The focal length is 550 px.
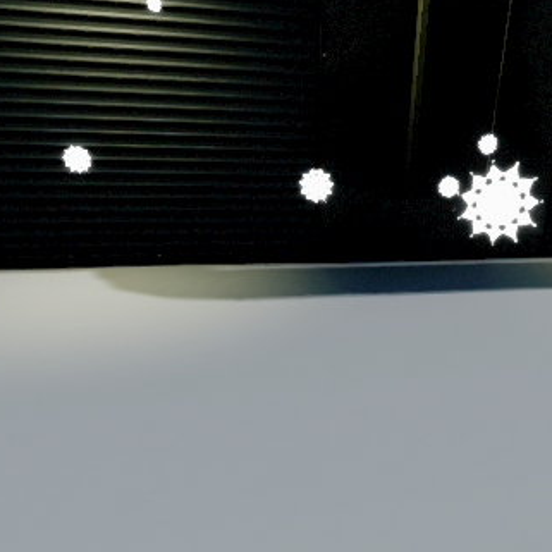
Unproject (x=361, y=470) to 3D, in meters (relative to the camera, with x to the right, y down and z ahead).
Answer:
(0.48, 1.09, 2.90)

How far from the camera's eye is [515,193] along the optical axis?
1.38m

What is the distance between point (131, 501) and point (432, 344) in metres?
2.71

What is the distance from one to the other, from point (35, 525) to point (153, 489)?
21.3 inches

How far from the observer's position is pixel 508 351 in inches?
169

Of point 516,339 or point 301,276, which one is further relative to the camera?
point 301,276

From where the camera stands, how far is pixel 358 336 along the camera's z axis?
15.3 feet

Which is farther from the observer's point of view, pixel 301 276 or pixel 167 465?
pixel 301 276

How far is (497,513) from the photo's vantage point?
98.9 inches

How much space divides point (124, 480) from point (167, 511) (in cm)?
38

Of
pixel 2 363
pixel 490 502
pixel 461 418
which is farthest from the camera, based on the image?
pixel 2 363

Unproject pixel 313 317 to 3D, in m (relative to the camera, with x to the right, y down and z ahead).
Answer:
(0.37, 0.41, 5.08)

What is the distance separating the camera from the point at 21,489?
291cm

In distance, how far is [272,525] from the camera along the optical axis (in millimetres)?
2537

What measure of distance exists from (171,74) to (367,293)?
10.3 feet

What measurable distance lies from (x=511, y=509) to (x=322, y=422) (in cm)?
128

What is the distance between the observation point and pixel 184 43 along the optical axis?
21.3 feet

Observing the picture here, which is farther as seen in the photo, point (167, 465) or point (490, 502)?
point (167, 465)

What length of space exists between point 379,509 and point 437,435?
80 cm

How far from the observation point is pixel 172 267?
21.6 feet

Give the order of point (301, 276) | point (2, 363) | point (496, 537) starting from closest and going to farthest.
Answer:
1. point (496, 537)
2. point (2, 363)
3. point (301, 276)

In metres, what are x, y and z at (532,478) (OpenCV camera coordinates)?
(1.43, 1.13, 2.75)

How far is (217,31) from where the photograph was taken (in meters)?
6.48
